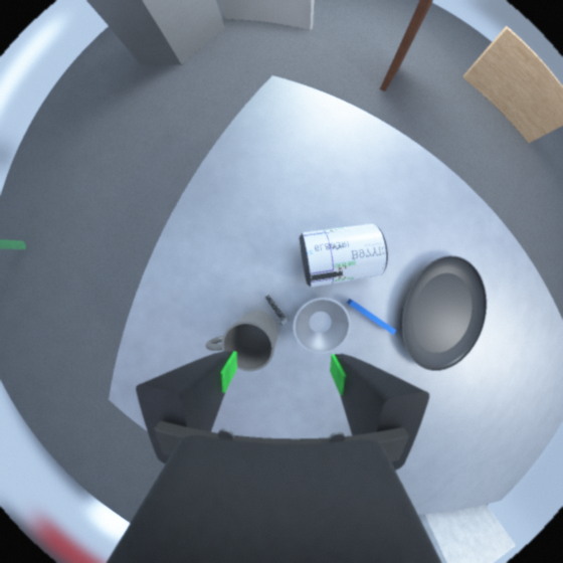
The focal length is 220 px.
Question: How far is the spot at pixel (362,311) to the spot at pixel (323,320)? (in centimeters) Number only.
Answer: 6.2

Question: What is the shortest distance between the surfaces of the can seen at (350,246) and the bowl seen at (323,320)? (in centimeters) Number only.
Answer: 1.8

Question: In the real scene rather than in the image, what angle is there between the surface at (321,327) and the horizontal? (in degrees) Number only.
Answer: 2

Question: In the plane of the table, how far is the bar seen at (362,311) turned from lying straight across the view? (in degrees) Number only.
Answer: 33

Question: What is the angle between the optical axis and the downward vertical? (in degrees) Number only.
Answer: 4

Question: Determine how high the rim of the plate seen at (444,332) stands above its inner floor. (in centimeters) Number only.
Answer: 1.8

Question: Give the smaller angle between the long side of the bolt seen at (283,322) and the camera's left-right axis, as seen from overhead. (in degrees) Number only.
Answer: 54

